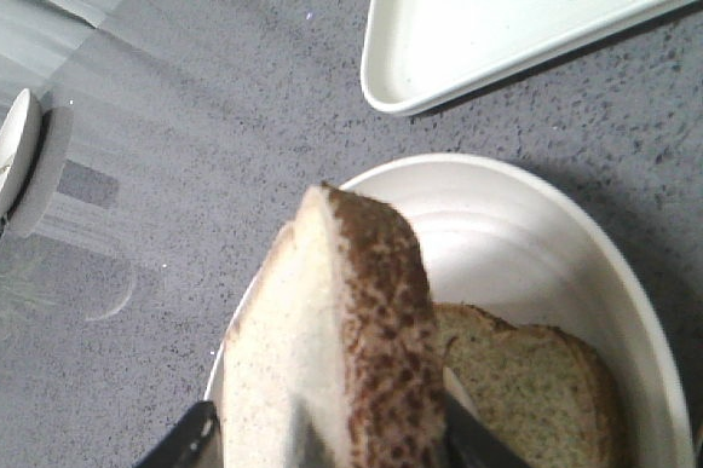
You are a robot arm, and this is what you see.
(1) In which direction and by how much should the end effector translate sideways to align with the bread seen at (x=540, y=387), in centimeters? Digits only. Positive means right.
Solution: +5.6
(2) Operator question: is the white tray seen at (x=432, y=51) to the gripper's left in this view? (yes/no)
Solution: No.
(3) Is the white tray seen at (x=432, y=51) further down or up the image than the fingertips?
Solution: Up.
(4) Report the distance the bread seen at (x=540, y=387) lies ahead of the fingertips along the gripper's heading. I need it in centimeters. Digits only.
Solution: 3.9
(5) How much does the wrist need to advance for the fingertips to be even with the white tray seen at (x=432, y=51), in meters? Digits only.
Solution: 0.183
